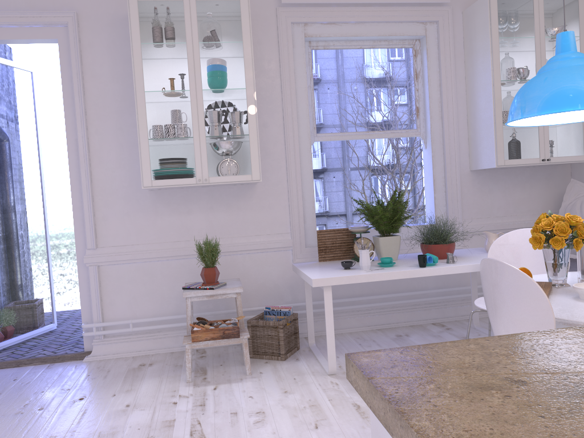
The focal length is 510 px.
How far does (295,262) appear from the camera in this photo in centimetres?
401

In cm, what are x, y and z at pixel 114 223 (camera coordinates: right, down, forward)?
(-133, 4, 380)

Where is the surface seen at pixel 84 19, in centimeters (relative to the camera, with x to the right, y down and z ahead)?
(-152, -147, 371)

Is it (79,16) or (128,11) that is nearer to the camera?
(128,11)

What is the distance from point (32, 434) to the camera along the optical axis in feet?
8.41

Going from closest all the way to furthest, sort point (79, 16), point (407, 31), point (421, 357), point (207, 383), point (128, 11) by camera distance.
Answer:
point (421, 357)
point (207, 383)
point (128, 11)
point (79, 16)
point (407, 31)

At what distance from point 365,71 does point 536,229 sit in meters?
2.36

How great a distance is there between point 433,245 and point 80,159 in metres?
2.61

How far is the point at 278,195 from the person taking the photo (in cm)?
399

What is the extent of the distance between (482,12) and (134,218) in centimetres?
309

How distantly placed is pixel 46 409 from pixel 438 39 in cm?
389

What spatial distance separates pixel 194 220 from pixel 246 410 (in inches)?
64.8

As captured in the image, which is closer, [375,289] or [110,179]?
[110,179]

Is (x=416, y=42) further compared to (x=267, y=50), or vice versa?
(x=416, y=42)

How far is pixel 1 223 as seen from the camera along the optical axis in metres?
4.20

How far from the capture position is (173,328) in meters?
3.90

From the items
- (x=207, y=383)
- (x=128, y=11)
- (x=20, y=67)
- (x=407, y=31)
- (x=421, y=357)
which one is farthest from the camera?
(x=20, y=67)

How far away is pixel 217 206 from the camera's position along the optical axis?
154 inches

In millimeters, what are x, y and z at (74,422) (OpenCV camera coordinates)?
(-1148, 1079, 2676)

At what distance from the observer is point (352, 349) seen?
3.61 m

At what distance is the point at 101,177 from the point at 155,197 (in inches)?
16.3

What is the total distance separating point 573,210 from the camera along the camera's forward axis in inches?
161

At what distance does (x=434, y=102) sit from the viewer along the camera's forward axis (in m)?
4.21
